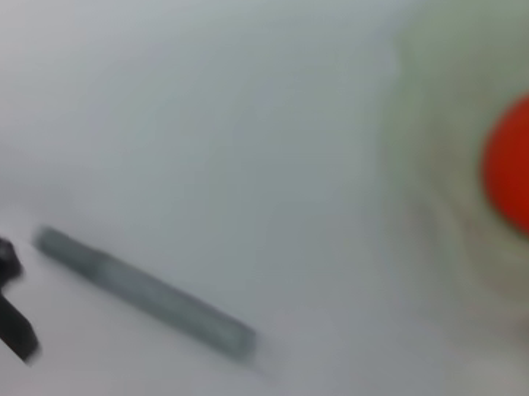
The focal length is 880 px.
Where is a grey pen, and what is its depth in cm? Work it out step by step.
Location: (117, 276)
Edge pixels: (37, 234), (254, 349)
Apparent span = sqrt((254 - 37)**2 + (349 - 234)**2) = 246 px
Physical span ~ 11.6 cm
Distance = focal length * physical span / apparent span = 880 * 11.6 / 246 = 41.5 cm
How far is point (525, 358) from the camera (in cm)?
40.9
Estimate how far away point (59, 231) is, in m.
0.431
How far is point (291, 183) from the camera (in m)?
0.455
